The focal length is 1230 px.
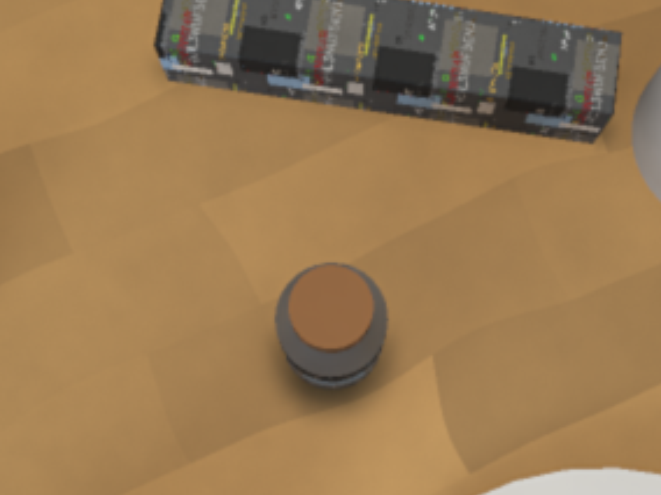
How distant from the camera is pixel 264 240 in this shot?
0.539 metres

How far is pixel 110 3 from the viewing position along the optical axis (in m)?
0.562

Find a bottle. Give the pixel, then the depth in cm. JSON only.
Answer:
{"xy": [331, 324], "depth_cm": 43.8}

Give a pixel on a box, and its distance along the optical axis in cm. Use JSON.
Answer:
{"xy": [387, 54], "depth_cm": 50.8}

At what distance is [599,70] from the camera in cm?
50.6

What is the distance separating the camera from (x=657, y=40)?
1.825 feet
